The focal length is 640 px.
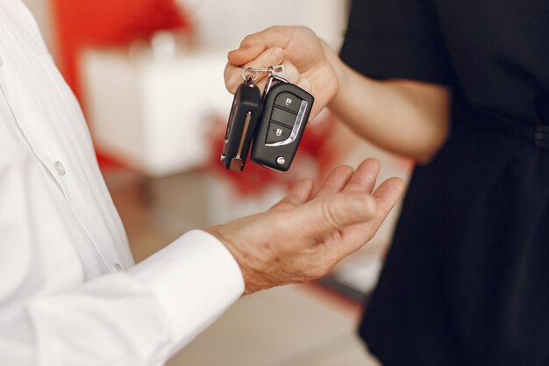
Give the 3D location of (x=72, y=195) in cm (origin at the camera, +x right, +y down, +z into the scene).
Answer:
(-22, 1, 70)

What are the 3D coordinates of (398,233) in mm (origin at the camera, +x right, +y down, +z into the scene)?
(207, 85, 1069)

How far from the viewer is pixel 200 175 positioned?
3.12 m

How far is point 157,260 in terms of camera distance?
2.07 feet

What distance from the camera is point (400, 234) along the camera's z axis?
1.06 meters

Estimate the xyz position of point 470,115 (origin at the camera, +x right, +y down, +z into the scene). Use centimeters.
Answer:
(30, -10, 97)

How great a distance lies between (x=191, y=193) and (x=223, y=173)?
631 mm

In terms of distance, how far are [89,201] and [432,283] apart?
550mm

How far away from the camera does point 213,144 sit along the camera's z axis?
8.78 ft

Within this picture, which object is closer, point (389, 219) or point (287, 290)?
point (287, 290)

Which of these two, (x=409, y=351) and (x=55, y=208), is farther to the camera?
(x=409, y=351)

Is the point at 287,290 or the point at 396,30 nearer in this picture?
the point at 396,30

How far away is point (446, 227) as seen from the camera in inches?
38.3

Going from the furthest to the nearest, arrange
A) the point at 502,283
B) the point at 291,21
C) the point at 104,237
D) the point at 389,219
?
the point at 291,21 > the point at 389,219 > the point at 502,283 > the point at 104,237

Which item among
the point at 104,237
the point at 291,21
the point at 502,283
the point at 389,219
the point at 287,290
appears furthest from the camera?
the point at 291,21

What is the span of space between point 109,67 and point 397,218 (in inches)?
81.2

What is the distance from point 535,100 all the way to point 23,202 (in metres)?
0.66

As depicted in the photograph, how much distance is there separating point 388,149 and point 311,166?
1421mm

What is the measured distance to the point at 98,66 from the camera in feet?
9.57

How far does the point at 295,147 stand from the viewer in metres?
0.74

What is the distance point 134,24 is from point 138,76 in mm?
356

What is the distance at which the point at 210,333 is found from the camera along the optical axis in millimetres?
2076

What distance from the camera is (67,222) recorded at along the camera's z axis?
2.20 ft
